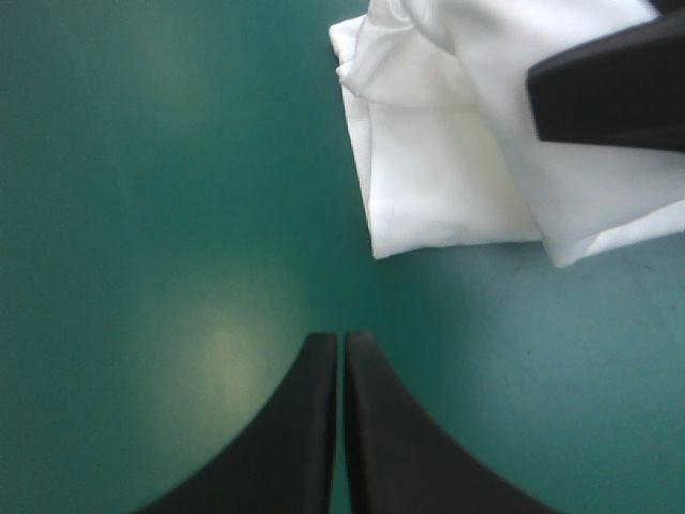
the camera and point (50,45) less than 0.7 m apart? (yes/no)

Yes.

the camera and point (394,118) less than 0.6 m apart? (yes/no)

Yes.

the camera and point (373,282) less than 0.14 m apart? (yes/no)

No.

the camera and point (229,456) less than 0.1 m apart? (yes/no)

Yes.

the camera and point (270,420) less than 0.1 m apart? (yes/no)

Yes.

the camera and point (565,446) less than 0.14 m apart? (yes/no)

No.

